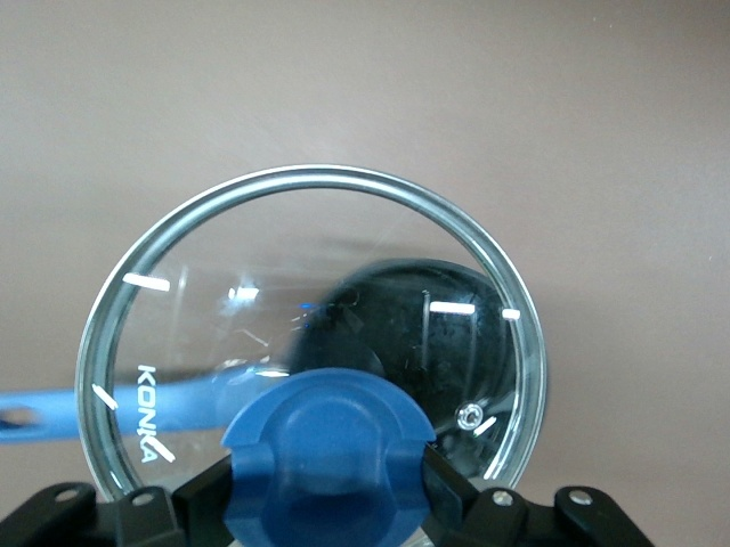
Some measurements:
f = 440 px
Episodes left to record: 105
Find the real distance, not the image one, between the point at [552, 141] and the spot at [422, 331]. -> roughly 229mm
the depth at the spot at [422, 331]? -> roughly 202mm
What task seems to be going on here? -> The gripper seems to be handling a clear lid by its knob.
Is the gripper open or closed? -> It appears to be closed around the blue knob.
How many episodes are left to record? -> 105 episodes
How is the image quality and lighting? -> Slightly soft, with bright reflections on the glass
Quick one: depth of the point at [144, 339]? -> roughly 286mm
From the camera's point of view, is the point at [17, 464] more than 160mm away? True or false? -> true
